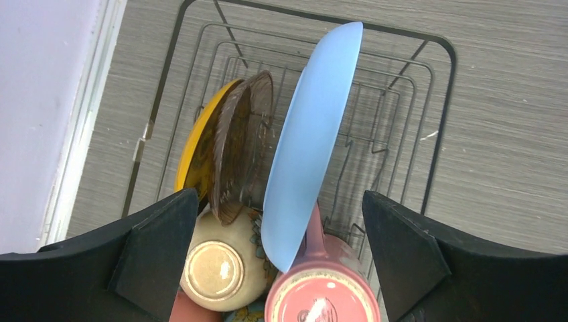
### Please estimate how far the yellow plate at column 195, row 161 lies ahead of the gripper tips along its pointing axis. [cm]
6.1 centimeters or so.

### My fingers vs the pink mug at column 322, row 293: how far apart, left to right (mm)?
Just about 31 millimeters right.

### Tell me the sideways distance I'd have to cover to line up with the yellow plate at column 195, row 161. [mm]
Approximately 64 millimeters left.

